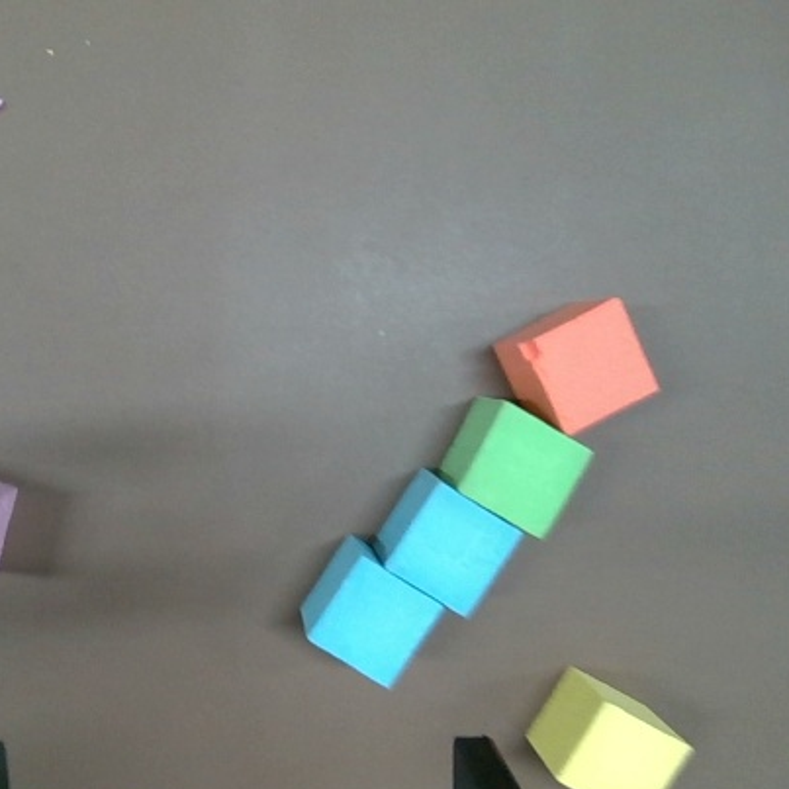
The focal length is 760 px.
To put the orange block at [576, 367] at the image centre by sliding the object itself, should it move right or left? left
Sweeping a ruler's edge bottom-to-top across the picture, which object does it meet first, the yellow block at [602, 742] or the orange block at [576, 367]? the yellow block
